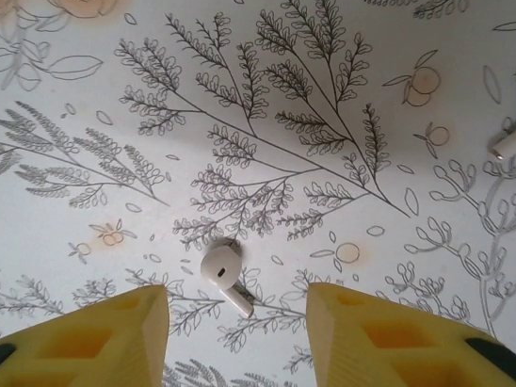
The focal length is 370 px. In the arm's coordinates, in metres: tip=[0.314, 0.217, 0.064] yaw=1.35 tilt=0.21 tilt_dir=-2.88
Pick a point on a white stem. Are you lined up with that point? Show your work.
White stem: at (513, 141)
Going straight down, the gripper lands at: (248, 218)
Error right in the image ≈ 0.091 m
Error up in the image ≈ 0.031 m
Image right, in the arm's axes = (cos(yaw), sin(yaw)) = (cos(1.35), sin(1.35)) = (0.219, 0.976)
Image up, in the arm's axes = (-sin(yaw), cos(yaw)) = (-0.976, 0.219)
Move = error right · image right + error up · image up = 0.091 · (0.219, 0.976) + 0.031 · (-0.976, 0.219) = (-0.010, 0.096) m
New position = tip + move = (0.314, 0.217) + (-0.010, 0.096) = (0.304, 0.313) m
Length of the move = √((-0.010)² + 0.096²) = 0.097 m
Lined up (within 0.02 m)? 0.097 ≥ 0.02, so no
